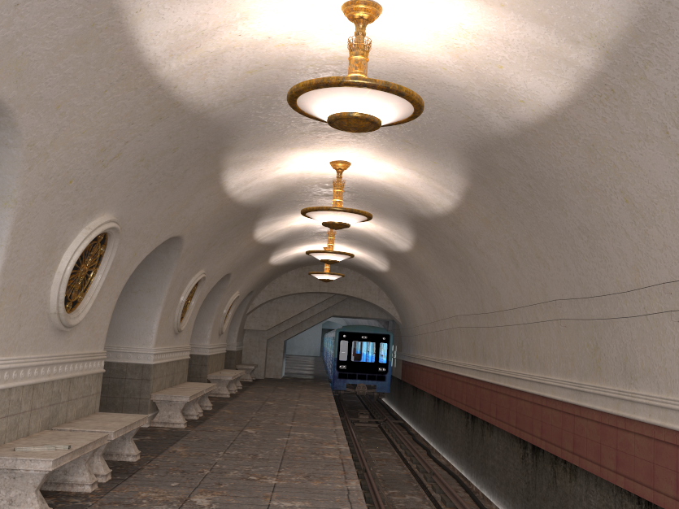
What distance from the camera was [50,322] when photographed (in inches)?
275

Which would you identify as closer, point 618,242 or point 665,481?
point 665,481

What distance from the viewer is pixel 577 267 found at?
762cm

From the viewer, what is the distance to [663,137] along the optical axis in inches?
195

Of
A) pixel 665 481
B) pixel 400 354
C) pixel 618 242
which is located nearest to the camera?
pixel 665 481

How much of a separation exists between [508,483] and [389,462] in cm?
555

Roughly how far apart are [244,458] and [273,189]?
4.17m

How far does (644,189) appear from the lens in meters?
5.57

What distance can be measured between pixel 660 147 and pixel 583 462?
420 cm

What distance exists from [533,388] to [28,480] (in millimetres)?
6567

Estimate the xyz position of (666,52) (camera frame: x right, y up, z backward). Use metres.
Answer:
(1.98, 1.23, -4.28)

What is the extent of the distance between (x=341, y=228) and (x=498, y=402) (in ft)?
13.7

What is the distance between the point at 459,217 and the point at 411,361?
41.4 ft

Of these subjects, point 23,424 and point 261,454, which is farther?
point 261,454

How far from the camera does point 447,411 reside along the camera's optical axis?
652 inches

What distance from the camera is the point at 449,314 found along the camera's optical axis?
15.5 metres

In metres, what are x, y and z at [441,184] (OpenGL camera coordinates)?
(1.37, 0.94, -9.67)

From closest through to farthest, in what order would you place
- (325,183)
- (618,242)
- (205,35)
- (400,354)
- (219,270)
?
(205,35) < (618,242) < (325,183) < (219,270) < (400,354)

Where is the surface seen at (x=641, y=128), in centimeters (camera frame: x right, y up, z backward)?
(217, 91, -509)

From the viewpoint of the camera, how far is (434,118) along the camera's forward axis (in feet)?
24.5

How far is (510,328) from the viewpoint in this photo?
1094cm

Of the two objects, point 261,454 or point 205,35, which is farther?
point 261,454

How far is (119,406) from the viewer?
37.6ft
